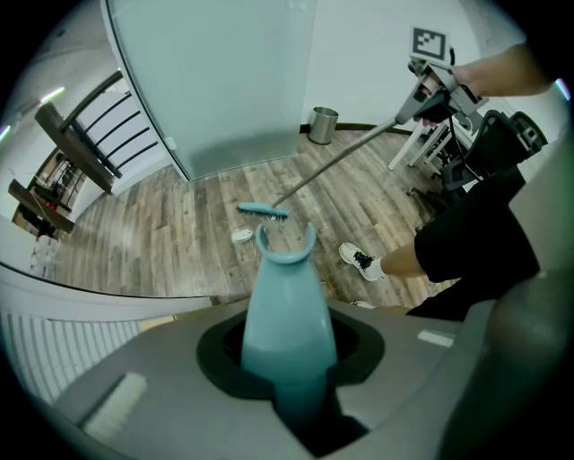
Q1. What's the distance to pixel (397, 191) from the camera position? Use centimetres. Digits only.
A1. 100.1

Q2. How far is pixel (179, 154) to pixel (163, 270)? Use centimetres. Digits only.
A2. 75.7

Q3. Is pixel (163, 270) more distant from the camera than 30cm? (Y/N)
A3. Y.

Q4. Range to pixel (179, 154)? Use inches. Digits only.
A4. 27.4

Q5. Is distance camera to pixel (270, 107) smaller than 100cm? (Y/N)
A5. Y.

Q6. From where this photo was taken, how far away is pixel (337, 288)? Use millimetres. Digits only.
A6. 673

